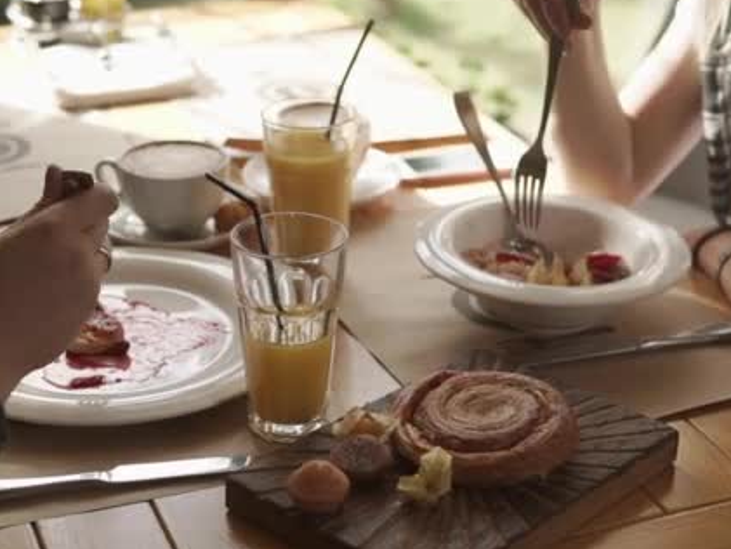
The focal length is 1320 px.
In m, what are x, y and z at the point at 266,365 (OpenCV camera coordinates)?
(-0.08, 0.07, 1.02)

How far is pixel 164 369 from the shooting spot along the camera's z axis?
3.68ft

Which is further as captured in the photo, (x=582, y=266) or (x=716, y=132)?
(x=716, y=132)

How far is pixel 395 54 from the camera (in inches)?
79.3

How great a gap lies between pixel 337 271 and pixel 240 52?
1.04 m

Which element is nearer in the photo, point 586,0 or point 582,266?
point 582,266

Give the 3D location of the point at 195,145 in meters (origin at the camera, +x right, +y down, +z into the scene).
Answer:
(-0.18, -0.14, 1.40)

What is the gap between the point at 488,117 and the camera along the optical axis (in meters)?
1.76

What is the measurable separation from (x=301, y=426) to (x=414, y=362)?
152mm

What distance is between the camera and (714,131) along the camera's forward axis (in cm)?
163

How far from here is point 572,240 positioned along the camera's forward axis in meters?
1.35

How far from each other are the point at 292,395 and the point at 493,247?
366mm

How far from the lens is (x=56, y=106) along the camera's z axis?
5.76 feet

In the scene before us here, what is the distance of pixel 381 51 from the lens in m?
2.03

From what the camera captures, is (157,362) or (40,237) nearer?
(40,237)

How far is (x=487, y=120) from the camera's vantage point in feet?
5.70

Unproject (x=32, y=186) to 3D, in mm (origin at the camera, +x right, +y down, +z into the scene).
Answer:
(-384, -101, 1507)

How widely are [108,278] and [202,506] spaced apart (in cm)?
38

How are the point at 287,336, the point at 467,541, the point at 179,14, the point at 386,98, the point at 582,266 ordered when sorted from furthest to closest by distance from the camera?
1. the point at 179,14
2. the point at 386,98
3. the point at 582,266
4. the point at 287,336
5. the point at 467,541

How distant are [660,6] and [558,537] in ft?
7.68

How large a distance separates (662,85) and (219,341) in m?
0.76

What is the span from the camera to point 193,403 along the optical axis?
1.04 metres

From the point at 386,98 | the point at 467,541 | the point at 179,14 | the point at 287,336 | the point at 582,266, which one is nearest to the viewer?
the point at 467,541
